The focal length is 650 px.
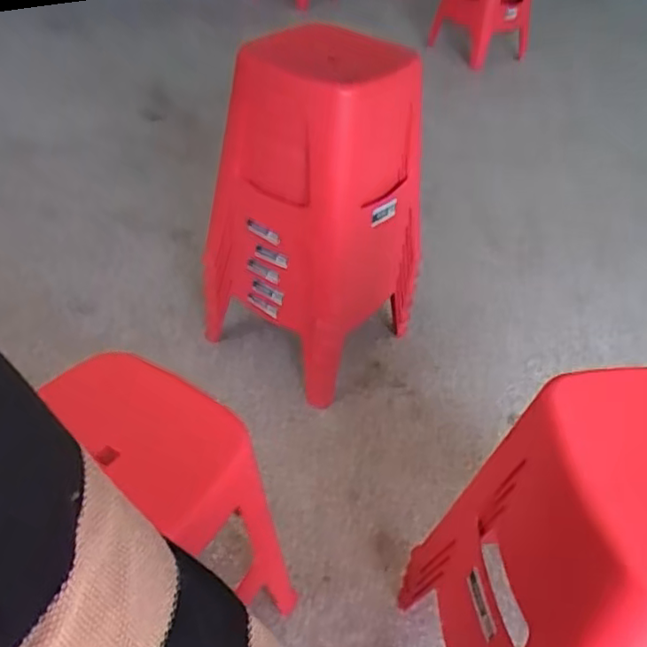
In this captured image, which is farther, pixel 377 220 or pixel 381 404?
pixel 381 404

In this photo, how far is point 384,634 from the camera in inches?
43.32

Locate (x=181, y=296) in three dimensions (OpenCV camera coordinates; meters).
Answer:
(-0.384, -0.073, 1.761)

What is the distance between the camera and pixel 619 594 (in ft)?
1.939

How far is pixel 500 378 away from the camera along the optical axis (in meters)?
1.561

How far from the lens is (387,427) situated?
1.385 meters

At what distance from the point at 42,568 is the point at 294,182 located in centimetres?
103.8

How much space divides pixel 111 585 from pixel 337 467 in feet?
3.609

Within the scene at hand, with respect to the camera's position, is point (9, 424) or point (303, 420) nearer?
point (9, 424)

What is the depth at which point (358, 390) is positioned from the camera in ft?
4.902

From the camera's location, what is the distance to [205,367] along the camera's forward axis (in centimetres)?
163.3

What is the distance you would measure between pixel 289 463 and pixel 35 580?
1114 millimetres

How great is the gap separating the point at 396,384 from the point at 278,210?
1.534ft

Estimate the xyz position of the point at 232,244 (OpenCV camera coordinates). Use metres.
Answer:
(-0.200, -0.175, 1.441)

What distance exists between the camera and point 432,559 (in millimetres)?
971

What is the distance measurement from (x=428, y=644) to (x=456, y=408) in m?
0.508

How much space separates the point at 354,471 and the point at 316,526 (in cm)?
12.7

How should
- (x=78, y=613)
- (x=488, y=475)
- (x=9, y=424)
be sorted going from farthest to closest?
(x=488, y=475) > (x=9, y=424) > (x=78, y=613)

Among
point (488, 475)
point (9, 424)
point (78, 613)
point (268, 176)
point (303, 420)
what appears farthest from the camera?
point (303, 420)

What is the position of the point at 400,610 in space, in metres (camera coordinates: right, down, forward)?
(0.131, 0.491, 1.117)

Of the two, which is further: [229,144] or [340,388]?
[340,388]

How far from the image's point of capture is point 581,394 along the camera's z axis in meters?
0.713

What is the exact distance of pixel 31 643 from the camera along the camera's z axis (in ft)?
0.693
